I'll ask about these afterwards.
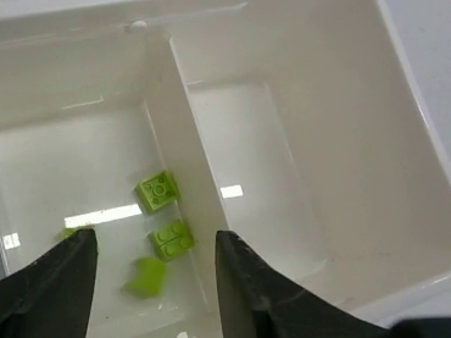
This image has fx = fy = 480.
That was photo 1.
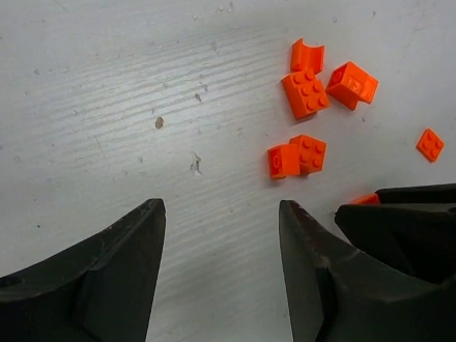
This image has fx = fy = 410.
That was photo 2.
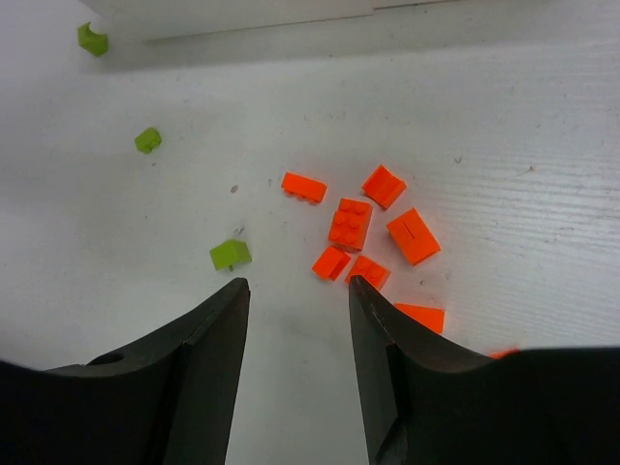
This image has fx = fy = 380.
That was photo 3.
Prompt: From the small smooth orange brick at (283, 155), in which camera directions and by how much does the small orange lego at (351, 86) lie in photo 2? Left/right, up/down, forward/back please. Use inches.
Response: Right: 1.6 inches, then up: 1.5 inches, then forward: 0.8 inches.

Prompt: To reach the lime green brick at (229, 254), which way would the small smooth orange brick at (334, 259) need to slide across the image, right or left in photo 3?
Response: Left.

